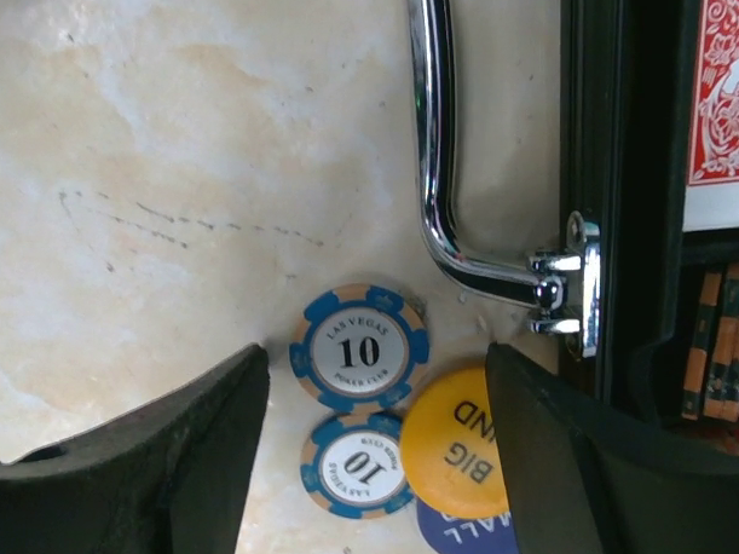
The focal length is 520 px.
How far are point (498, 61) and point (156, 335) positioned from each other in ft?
0.388

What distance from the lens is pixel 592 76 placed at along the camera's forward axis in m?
0.105

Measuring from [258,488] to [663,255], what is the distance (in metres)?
0.135

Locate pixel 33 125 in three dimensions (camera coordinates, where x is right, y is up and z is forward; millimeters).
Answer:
(-83, 38, 132)

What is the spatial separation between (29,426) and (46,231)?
6.1 cm

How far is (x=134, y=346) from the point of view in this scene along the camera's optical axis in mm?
151

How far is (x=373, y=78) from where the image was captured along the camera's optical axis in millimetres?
131

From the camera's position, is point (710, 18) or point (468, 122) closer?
point (710, 18)

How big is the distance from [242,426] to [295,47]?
0.091 m

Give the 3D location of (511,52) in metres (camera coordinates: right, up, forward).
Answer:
(0.036, 0.056, 0.129)

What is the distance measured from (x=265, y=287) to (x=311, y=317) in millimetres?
15

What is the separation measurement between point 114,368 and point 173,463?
8.0cm

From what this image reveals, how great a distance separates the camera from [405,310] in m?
0.148

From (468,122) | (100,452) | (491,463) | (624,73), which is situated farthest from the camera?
(491,463)

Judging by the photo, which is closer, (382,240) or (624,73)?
(624,73)

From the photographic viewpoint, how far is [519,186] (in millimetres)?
139

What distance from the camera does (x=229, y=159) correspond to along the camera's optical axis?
0.446 ft

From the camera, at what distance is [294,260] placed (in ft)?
0.474

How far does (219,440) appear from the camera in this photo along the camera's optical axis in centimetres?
10.6

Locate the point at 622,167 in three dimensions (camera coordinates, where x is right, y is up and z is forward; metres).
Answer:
(0.051, 0.022, 0.103)

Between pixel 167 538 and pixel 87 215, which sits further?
pixel 87 215

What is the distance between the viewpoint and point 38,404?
6.12 inches

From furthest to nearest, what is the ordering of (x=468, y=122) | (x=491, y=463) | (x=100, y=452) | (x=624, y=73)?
(x=491, y=463) > (x=468, y=122) > (x=624, y=73) > (x=100, y=452)
